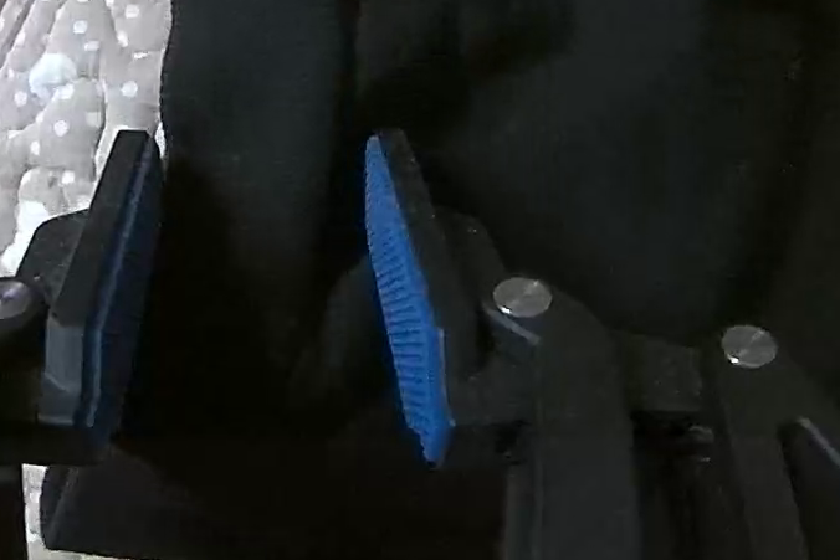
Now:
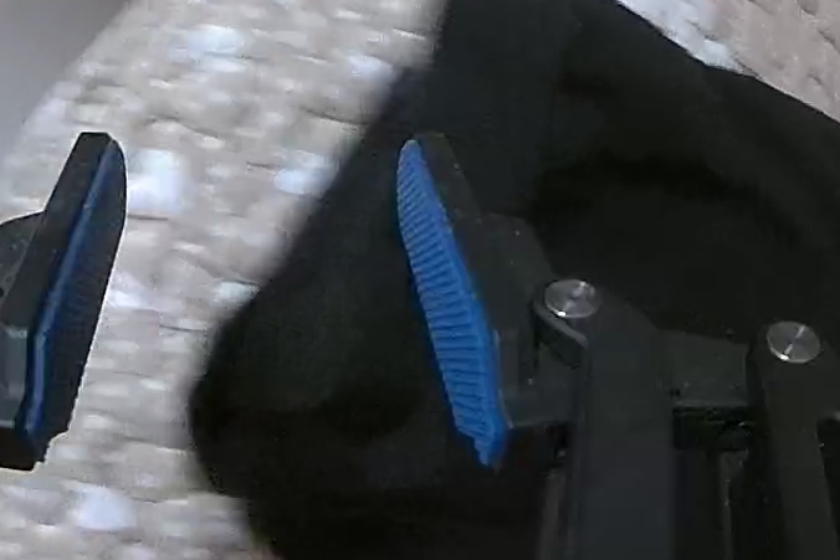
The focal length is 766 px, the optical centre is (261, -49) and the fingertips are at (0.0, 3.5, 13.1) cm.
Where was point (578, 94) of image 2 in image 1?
out of view
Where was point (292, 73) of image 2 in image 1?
[127, 76]
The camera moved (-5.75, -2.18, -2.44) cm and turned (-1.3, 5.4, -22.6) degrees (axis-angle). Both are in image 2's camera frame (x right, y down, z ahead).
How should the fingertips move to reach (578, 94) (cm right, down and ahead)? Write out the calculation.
Match in image 1: out of view, so can't triangulate
Depth ≈ 15.2 cm
Right of the camera ≈ 6.8 cm
Down from the camera ≈ 3.1 cm
Offset = (right, down, depth) - fingertips = (6.8, 3.1, 15.2) - (0.0, 3.5, 13.1) = (6.8, -0.4, 2.1) cm
Between the fingers? no
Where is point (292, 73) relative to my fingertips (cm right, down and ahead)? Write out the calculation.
Match in image 1: (127, 76)
Lens distortion: small
Without the rotation = (127, 76) rotated by (1.3, -5.4, 22.6) degrees = (18, -15)
Shift in x = 18 - 292 = -274 px
Pixels from centre = 18 - 261 = -243 px
Depth = (focal length * move right - pixels from centre * move ahead) / shift = (766 * (-5.75) - (-243) * (-2.44)) / (-274) = (-4404.5 - 592.92) / (-274) = -4997.42 / (-274) = 18.2 cm
Right of the camera = (x - centre x) * depth / focal length = (292 - 261) * 18.2 / 766 = 0.7 cm
Down from the camera = (y - centre y) * depth / focal length = (73 - (-49)) * 18.2 / 766 = 2.9 cm
Offset = (right, down, depth) - fingertips = (0.7, 2.9, 18.2) - (0.0, 3.5, 13.1) = (0.7, -0.6, 5.1) cm
Between the fingers? no
